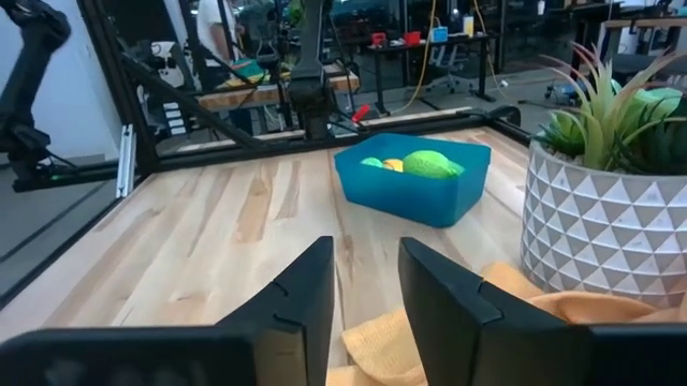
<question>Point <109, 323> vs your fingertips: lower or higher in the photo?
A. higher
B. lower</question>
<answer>B.</answer>
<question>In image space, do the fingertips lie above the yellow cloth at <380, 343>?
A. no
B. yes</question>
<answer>B.</answer>
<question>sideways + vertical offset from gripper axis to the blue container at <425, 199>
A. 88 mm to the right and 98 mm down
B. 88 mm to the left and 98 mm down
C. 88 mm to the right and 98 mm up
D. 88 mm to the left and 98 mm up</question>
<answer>A.</answer>
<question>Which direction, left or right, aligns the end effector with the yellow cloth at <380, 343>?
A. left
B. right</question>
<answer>B.</answer>
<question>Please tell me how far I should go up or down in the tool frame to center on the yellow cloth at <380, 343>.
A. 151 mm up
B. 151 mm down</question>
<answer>B.</answer>
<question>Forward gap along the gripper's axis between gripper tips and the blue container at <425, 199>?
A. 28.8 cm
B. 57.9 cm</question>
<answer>A.</answer>
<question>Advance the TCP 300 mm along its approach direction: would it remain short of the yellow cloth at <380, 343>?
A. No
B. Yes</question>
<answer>A.</answer>
